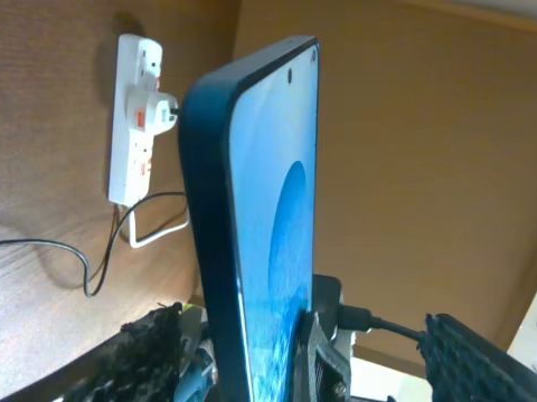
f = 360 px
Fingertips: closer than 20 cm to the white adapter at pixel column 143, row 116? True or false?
False.
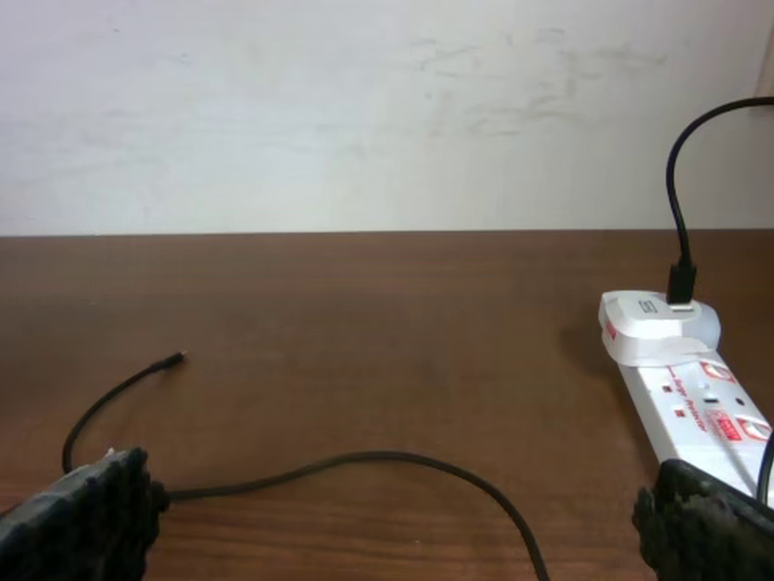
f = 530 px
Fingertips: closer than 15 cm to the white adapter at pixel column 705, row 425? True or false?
False.
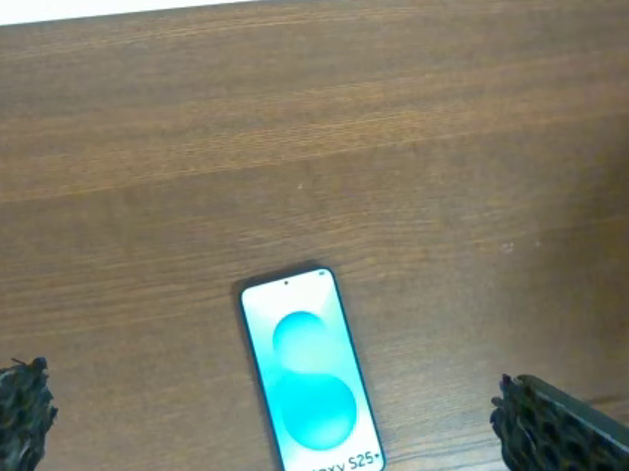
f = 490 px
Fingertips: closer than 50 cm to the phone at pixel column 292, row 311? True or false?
True.
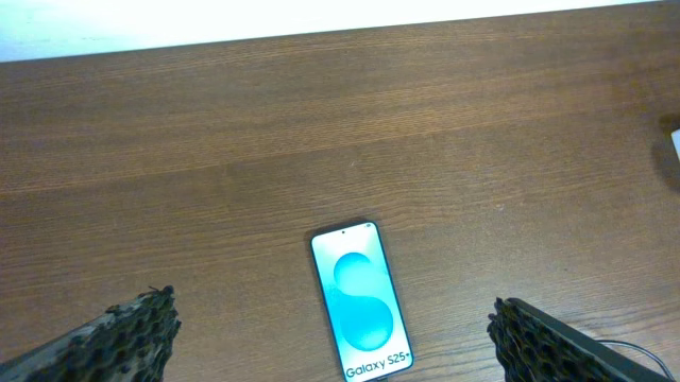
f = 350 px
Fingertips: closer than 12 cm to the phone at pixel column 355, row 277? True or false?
False.
